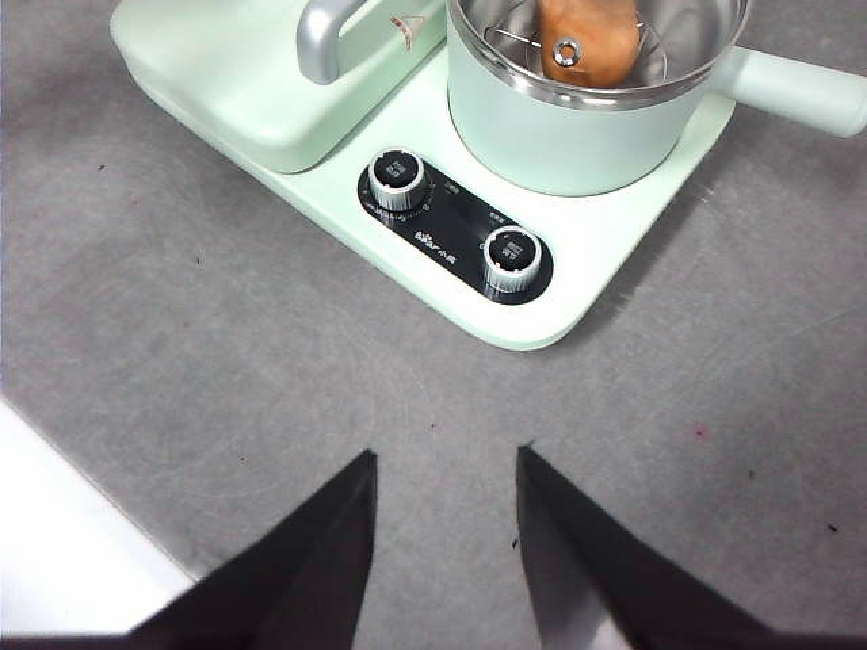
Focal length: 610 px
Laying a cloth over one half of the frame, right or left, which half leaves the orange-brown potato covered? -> right
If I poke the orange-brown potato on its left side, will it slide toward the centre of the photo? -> no
